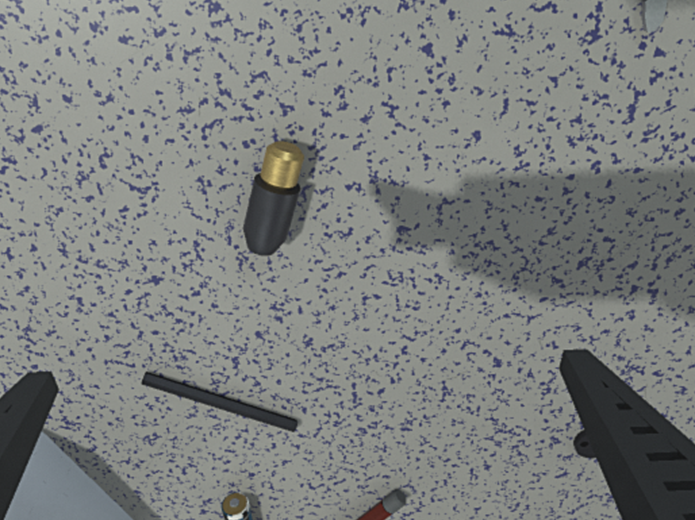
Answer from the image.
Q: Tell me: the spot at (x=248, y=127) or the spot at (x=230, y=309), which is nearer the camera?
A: spot at (x=248, y=127)
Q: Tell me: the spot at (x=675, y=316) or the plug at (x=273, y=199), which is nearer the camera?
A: plug at (x=273, y=199)
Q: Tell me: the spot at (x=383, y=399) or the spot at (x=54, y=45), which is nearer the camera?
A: spot at (x=54, y=45)
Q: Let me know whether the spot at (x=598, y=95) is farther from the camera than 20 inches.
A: no
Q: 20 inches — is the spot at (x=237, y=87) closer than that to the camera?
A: yes
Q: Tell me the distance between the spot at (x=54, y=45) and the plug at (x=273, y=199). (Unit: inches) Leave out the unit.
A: 3.4
